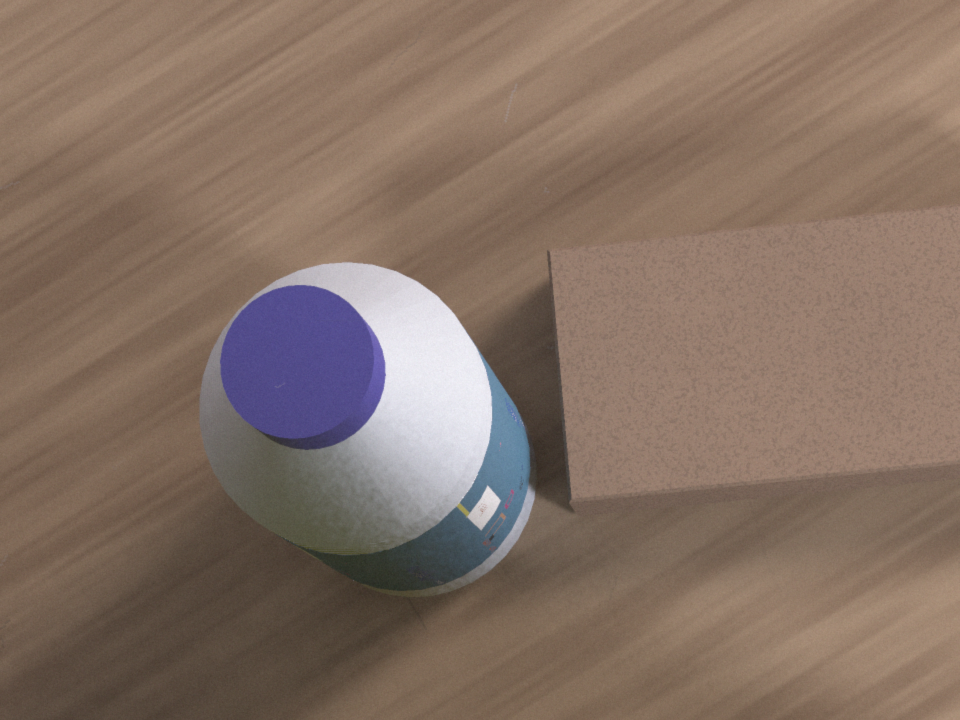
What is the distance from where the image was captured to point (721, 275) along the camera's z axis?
1.880 feet

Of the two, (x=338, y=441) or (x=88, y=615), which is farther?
(x=88, y=615)

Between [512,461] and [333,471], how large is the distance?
7.8 cm

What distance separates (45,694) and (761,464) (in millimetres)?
187

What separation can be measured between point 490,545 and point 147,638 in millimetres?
94

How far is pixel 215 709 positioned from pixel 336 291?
5.83 inches

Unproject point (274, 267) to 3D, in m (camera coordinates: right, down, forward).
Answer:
(-0.052, -0.024, 0.614)

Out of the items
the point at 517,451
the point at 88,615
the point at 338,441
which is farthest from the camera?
the point at 88,615

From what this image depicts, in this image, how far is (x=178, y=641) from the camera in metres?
0.598

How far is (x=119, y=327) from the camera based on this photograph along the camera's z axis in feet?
2.024

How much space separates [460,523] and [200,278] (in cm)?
12.7

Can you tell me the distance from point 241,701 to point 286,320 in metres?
0.161

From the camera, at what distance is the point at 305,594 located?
1.956 ft

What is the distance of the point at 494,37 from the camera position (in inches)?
24.37

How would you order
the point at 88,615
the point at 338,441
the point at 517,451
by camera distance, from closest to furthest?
the point at 338,441
the point at 517,451
the point at 88,615

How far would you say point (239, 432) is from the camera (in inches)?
19.12

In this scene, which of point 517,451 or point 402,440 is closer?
point 402,440

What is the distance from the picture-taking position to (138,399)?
612mm

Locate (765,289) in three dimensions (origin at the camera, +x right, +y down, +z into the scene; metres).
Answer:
(0.068, -0.017, 0.571)

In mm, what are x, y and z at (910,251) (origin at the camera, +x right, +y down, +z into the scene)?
(101, -26, 568)

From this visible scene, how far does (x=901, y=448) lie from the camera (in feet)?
1.834

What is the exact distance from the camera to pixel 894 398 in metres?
0.562
